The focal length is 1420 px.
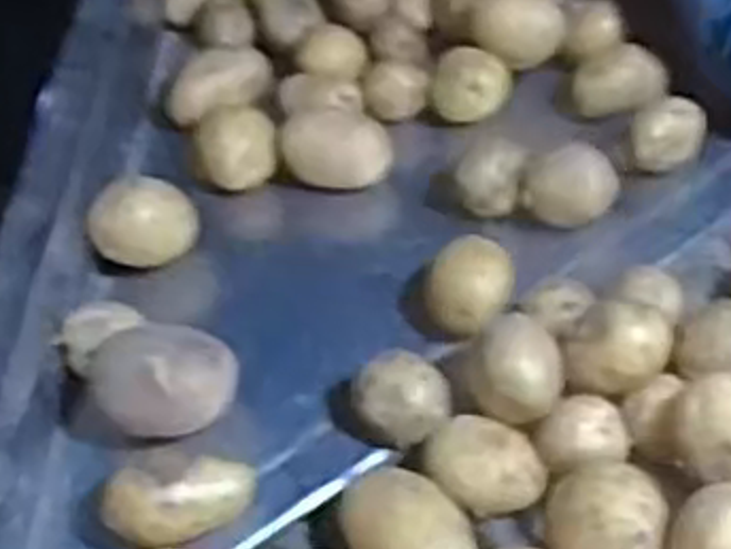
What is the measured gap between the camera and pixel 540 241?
0.636 m

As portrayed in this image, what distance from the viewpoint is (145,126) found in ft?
2.384

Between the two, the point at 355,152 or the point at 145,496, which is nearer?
the point at 145,496

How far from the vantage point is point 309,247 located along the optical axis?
65.6 centimetres

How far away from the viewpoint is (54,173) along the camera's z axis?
0.629m

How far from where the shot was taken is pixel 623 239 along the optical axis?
62.8 cm

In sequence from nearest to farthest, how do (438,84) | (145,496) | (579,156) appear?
1. (145,496)
2. (579,156)
3. (438,84)

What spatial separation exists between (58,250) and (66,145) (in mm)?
57

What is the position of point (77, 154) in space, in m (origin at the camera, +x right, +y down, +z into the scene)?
(-0.126, -0.052, 0.637)

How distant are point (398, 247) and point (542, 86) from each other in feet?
0.392

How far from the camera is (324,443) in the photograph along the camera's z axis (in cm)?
56.9

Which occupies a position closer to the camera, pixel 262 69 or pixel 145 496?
pixel 145 496

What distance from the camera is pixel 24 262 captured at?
590 millimetres

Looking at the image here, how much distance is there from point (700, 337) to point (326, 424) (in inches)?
6.05

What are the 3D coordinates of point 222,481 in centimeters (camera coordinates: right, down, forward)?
(-5.4, 7.8, 53.1)

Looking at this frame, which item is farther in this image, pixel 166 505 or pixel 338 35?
pixel 338 35

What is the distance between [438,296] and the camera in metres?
0.584

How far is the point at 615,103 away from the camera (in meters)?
0.672

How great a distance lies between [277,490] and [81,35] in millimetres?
260

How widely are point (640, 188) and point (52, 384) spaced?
0.901ft

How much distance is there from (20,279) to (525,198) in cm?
21.8

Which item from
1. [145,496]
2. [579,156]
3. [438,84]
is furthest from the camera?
[438,84]

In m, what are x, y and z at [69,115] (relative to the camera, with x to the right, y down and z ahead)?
(-0.132, -0.070, 0.649)
